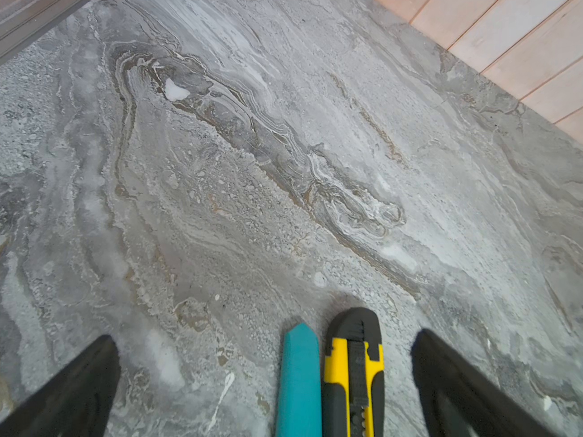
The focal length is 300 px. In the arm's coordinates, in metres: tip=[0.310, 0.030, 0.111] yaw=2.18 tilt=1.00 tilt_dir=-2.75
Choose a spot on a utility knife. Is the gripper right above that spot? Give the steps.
Utility knife: pixel (354, 364)
Spot straight below the gripper: (205, 353)
Offset right in the picture: about 0.093 m
Offset up in the picture: about -0.007 m
Picture right, in the arm's axes = (cos(yaw), sin(yaw)) = (cos(2.18), sin(2.18)) = (-0.572, 0.820)
Picture up, in the arm's axes = (-sin(yaw), cos(yaw)) = (-0.820, -0.572)
Move = offset right * picture right + offset up * picture up = 0.093 * (-0.572, 0.820) + (-0.007) * (-0.820, -0.572) = (-0.047, 0.080) m
Goal = tip + move = (0.310, 0.030) + (-0.047, 0.080) = (0.263, 0.110) m
Distance to move = sqrt((-0.047)^2 + 0.080^2) = 0.093 m
Lined up (within 0.02 m)? 0.093 >= 0.02, so no
